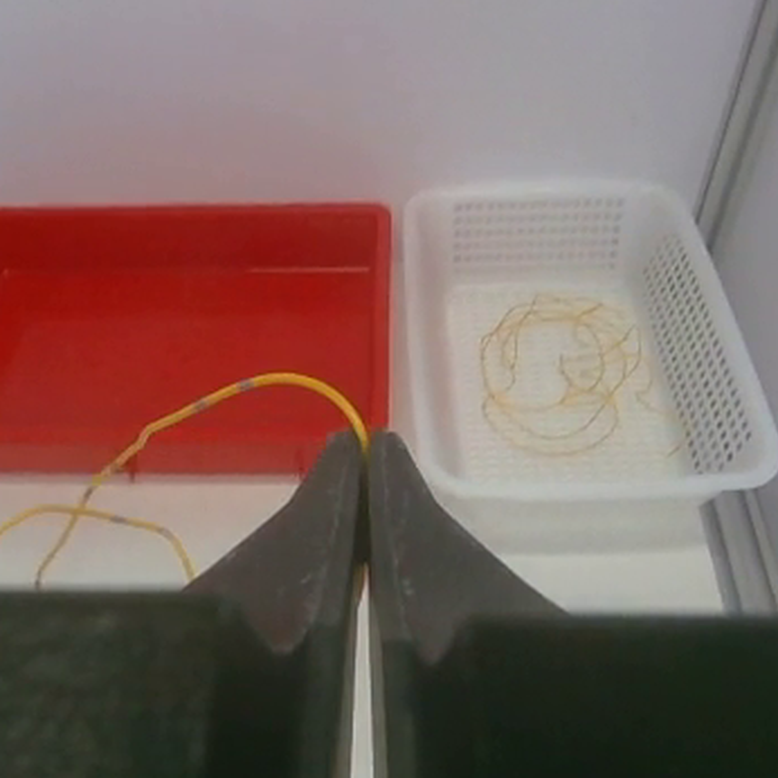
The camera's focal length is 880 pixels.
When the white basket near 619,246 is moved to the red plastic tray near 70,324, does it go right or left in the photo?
left
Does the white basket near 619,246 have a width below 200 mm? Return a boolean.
False
